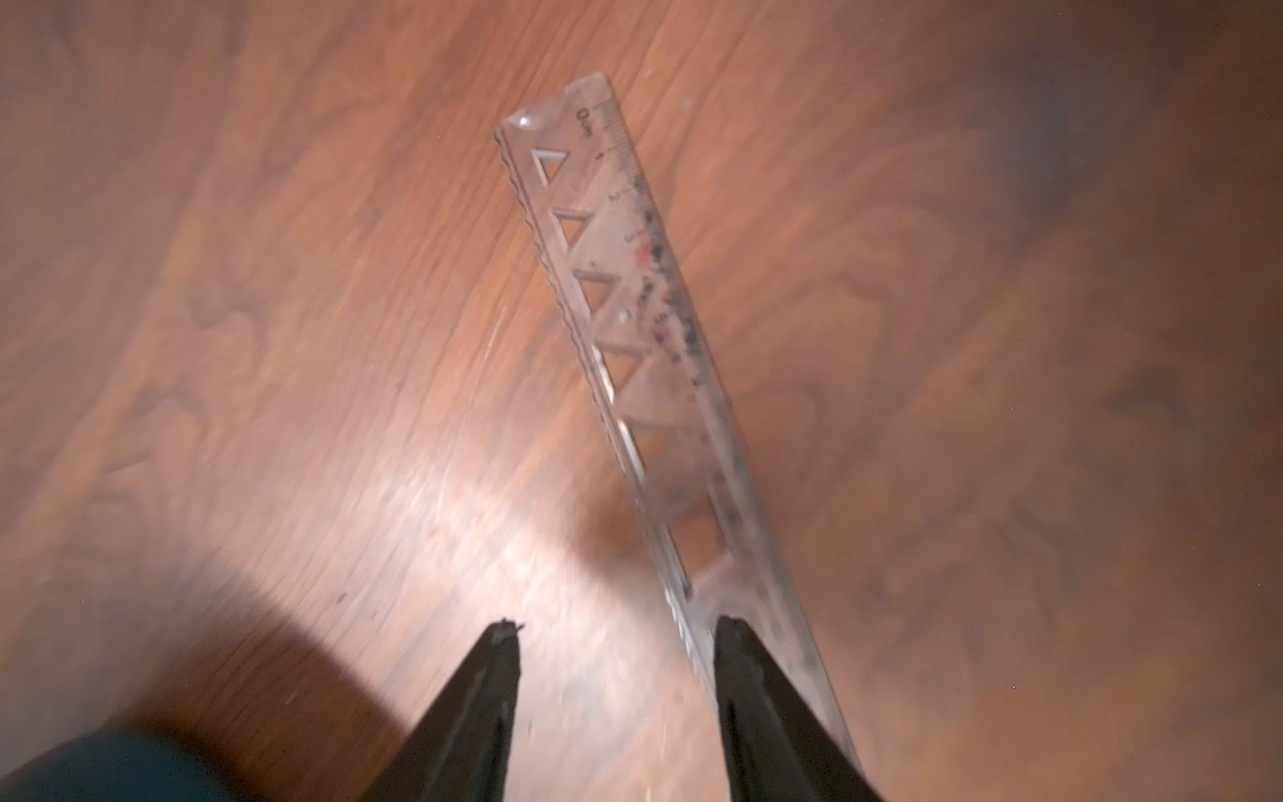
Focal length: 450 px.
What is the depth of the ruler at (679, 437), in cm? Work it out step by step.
Real span ≈ 3.0 cm
Edges: (618, 460), (731, 418)
Apparent span = √((731 − 618)² + (460 − 418)²) = 121 px
Depth = focal length × real span / apparent span = 450 × 3.0 / 121 = 11.2 cm
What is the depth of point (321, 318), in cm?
11.8
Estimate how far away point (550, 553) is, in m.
0.119
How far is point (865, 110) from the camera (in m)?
0.100
